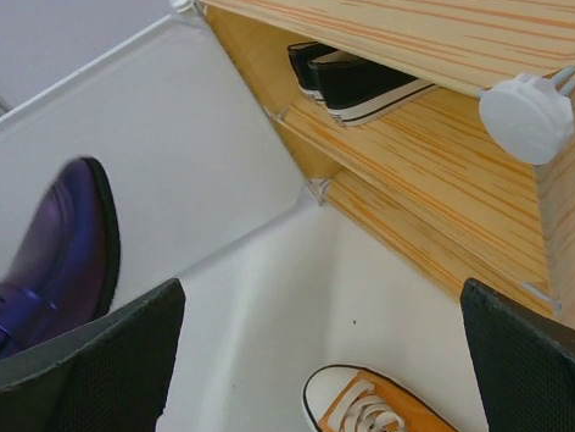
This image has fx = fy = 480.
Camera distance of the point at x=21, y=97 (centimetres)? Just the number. 96.4
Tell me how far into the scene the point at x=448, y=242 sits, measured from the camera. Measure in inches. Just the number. 20.5
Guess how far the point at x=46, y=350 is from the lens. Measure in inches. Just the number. 3.8
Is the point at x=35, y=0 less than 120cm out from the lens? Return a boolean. True
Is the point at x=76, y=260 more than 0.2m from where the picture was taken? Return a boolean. True
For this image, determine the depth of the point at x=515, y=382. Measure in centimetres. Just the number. 10.3
